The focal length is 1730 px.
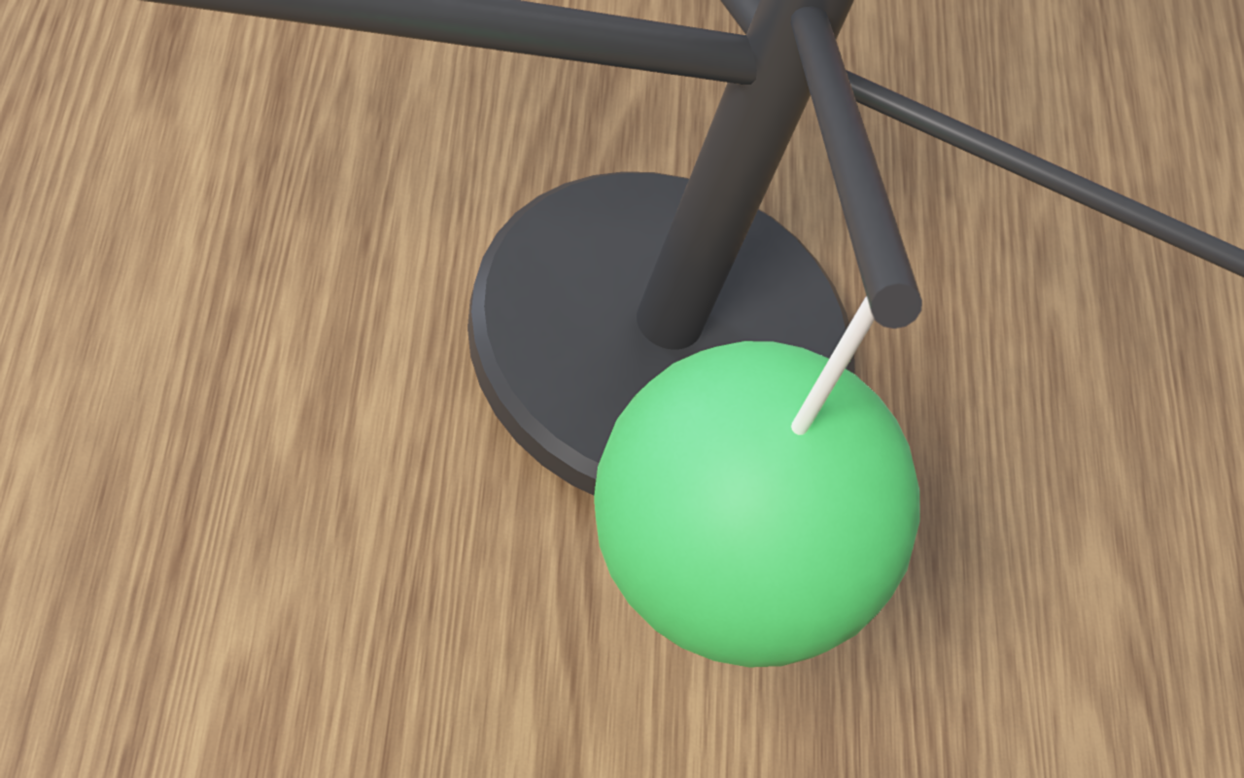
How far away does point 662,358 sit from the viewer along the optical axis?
46.9 cm

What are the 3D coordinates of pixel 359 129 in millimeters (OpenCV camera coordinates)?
(-77, -76, 506)

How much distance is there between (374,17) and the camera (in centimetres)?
34.0

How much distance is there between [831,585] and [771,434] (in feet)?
0.096

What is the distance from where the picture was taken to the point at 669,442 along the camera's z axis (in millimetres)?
312

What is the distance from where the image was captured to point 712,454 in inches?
12.08

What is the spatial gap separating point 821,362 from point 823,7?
3.30 inches

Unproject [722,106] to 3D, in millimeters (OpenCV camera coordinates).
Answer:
(23, -65, 400)

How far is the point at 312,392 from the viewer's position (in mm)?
456

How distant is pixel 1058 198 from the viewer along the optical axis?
55.3cm

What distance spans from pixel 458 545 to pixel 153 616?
0.077 meters

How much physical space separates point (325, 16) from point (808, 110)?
0.798ft

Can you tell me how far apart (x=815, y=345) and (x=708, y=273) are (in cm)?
5.5

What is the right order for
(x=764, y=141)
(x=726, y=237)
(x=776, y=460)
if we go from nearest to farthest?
(x=776, y=460) < (x=764, y=141) < (x=726, y=237)

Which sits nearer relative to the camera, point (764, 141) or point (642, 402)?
point (642, 402)

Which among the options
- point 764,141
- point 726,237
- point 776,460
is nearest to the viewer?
point 776,460

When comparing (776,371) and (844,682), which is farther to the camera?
(844,682)

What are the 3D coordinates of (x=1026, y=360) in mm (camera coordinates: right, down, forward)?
(121, -9, 515)

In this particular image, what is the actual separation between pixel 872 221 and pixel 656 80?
0.900ft

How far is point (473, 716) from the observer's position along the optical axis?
41.9cm

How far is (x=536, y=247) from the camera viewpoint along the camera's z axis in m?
0.480

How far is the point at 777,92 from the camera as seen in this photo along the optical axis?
1.261 ft
